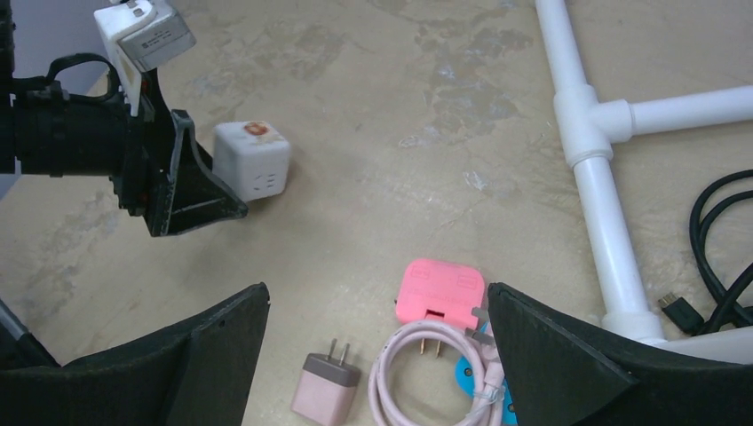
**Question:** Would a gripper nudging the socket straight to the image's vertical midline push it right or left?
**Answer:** right

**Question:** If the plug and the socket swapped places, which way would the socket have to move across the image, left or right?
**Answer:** right

